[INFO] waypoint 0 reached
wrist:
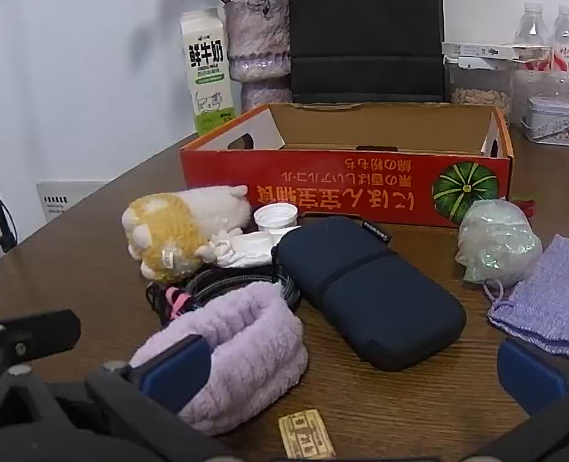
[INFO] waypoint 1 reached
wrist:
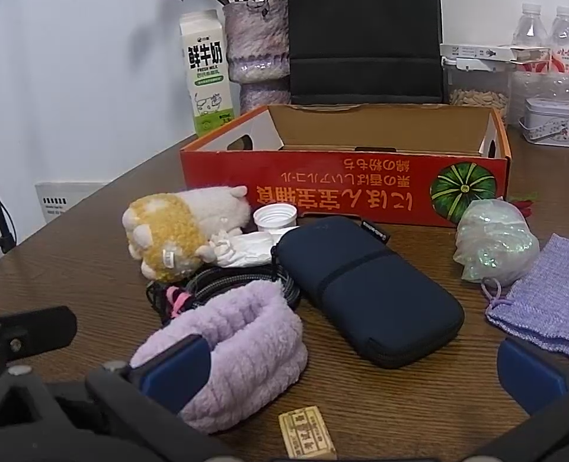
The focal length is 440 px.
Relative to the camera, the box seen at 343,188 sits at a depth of 401 mm.
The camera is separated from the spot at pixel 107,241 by 452 mm.
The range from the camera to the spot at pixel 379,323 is 243 mm.
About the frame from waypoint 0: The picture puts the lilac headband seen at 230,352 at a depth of 198 mm.
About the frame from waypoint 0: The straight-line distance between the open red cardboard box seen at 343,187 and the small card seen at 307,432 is 247 mm.
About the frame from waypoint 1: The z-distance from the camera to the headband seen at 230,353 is 199 mm.
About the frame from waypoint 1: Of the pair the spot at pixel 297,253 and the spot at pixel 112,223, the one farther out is the spot at pixel 112,223.
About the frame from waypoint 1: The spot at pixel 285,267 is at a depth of 315 mm.
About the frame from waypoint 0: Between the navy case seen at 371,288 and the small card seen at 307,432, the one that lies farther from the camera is the navy case.
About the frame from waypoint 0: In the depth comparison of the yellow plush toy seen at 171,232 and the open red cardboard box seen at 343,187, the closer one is the yellow plush toy.
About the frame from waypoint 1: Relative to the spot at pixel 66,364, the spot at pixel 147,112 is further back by 718 mm.
